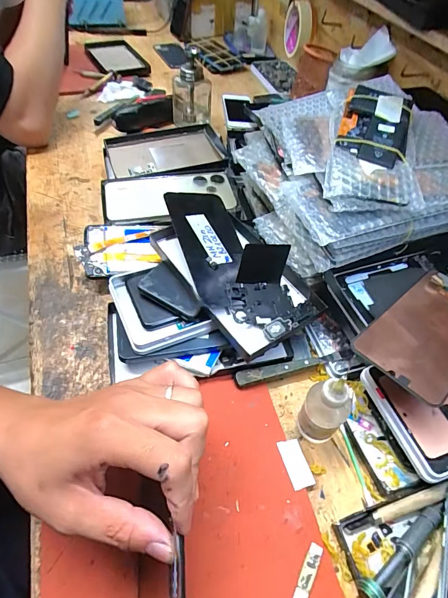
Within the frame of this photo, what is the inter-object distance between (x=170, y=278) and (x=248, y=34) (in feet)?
2.432

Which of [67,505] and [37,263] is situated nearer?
[67,505]

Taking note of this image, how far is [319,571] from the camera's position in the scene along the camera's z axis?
0.866 feet

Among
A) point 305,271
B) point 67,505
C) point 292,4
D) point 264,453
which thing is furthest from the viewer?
point 292,4

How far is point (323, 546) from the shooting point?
274 mm

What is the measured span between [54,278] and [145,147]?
25.0cm

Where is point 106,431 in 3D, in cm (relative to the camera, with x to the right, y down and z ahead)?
(-6.5, 7.3, 20.0)

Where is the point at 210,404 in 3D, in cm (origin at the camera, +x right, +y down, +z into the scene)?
(-1.2, 9.9, 33.6)

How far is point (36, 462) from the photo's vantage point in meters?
0.208

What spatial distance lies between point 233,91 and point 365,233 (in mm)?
565

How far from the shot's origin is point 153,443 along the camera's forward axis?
201mm

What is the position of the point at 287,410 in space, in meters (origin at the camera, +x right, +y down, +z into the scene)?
(0.061, 0.107, 0.345)

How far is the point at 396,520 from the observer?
287mm

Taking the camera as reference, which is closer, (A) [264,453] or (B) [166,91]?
(A) [264,453]

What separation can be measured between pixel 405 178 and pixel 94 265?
1.052ft

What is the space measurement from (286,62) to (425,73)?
0.349 metres

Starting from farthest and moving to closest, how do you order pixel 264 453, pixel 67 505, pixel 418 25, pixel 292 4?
1. pixel 292 4
2. pixel 418 25
3. pixel 264 453
4. pixel 67 505

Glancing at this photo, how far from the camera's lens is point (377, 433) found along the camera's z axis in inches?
13.08

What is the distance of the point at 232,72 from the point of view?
78.6 centimetres

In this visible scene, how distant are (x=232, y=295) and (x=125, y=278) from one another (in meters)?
0.121

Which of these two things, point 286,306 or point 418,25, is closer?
point 286,306

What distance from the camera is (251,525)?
0.921 feet

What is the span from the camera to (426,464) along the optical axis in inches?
10.96
